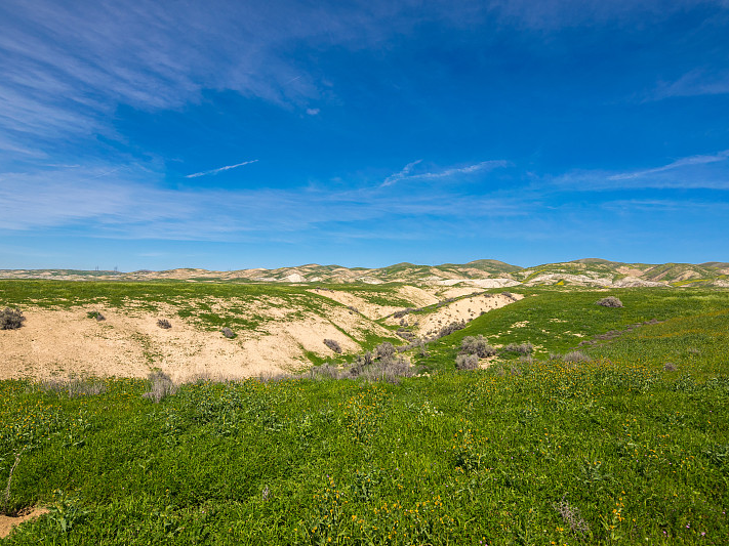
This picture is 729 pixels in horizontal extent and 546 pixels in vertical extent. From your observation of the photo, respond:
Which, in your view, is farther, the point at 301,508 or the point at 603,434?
the point at 603,434

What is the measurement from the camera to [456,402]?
1138cm

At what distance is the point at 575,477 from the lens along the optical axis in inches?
264

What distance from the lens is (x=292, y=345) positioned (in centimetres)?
3393

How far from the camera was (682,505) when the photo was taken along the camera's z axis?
5.73 metres

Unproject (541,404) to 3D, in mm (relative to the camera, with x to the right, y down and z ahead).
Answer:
(6206, 4619, 10546)

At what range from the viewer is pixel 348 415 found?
10418 mm

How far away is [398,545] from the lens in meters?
5.52

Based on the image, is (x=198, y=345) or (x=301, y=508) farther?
(x=198, y=345)

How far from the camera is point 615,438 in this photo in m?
7.96

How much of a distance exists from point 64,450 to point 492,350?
2676 cm

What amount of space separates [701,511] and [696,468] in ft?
4.27

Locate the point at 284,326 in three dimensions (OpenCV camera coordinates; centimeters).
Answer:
(-975, 678, 3874)

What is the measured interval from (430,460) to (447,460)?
18.1 inches

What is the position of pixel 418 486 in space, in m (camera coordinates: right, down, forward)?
(1.27, 4.94, 7.07)

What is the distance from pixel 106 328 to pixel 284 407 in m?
27.0

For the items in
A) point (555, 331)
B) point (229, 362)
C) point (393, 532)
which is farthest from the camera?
point (555, 331)

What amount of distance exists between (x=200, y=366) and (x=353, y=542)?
24985 mm

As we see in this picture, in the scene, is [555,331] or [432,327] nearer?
[555,331]

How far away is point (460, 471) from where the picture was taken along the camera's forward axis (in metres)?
7.36

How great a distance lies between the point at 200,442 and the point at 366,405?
534cm

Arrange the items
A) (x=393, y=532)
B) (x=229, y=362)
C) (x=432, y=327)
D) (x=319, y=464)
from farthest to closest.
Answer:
(x=432, y=327)
(x=229, y=362)
(x=319, y=464)
(x=393, y=532)

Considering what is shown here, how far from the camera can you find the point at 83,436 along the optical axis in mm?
9003
